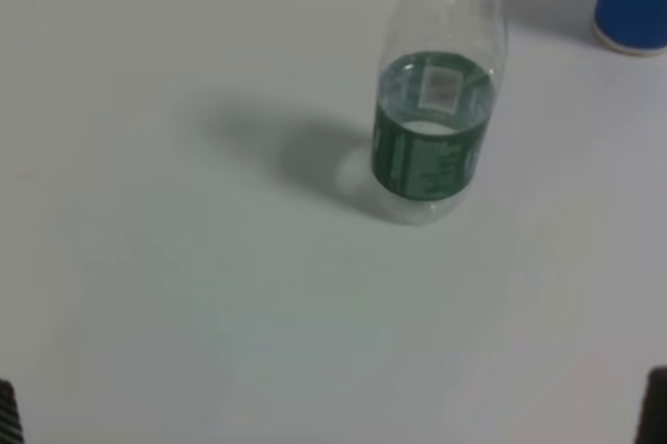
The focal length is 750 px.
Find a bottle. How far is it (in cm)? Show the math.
Pixel: (443, 57)
Endpoints: (380, 72), (494, 100)
Apparent span = sqrt((494 - 380)^2 + (100 - 72)^2) = 117 px
Real span: about 5.6 cm
Distance from the camera = focal length * real span / apparent span = 750 * 5.6 / 117 = 35.9 cm
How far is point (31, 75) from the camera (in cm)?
49.6
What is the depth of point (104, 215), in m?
0.425
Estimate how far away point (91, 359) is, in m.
0.369
